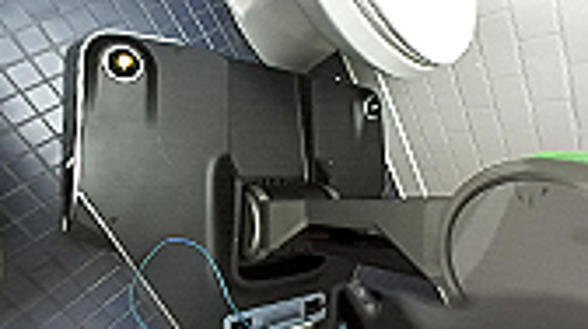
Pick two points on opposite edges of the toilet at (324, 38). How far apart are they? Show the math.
Physical size ≈ 55.2 cm
Edges: (246, 38), (470, 38)
Apparent size = 470 - 246 = 224 px
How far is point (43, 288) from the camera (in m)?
0.664
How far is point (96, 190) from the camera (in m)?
0.435
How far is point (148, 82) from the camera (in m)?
0.487
